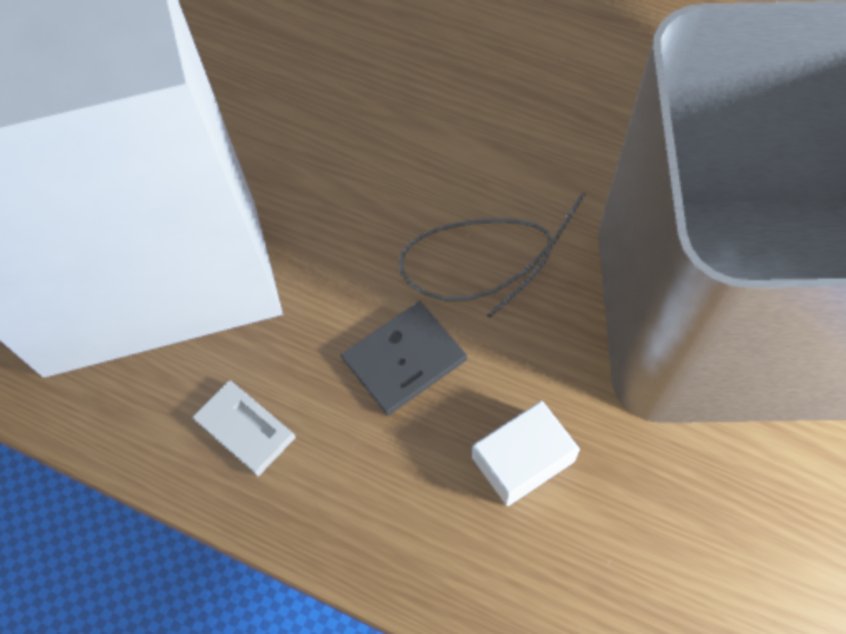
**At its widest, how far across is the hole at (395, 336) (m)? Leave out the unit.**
0.01

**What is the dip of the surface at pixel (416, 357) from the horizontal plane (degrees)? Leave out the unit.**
0

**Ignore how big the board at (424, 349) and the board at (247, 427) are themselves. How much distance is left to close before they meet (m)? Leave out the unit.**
0.06

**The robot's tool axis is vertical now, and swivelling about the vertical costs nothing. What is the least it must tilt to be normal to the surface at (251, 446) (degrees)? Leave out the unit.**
0

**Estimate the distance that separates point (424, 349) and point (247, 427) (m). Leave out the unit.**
0.14

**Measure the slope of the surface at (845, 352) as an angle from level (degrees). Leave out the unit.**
90

